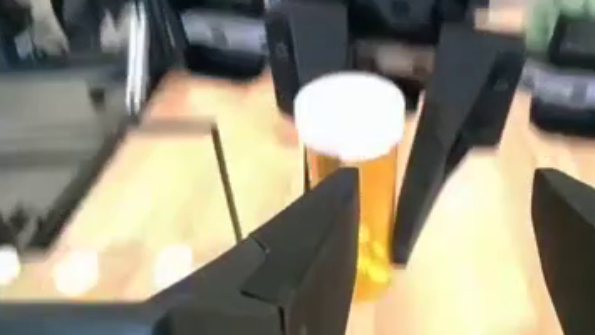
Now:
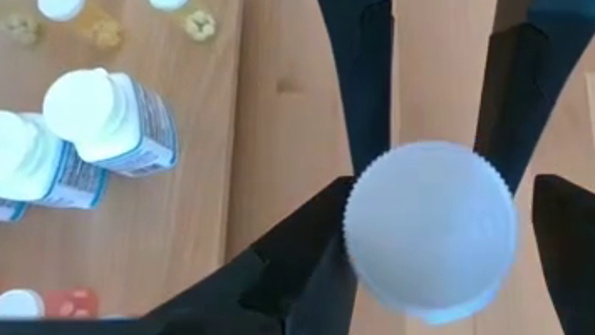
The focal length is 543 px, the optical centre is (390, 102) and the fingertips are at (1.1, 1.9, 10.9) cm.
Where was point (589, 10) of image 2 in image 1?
[460, 100]
